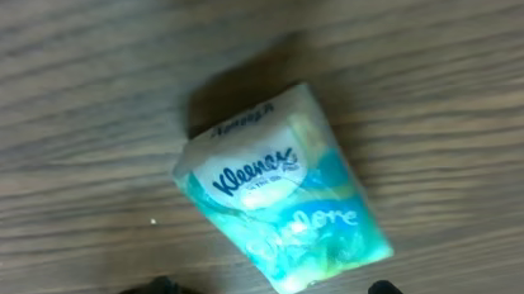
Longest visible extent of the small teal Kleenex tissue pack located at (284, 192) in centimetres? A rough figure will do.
7 cm
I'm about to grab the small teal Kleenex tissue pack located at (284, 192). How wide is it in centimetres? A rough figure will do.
5 cm
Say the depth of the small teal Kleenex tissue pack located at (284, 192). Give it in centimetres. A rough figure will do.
14 cm
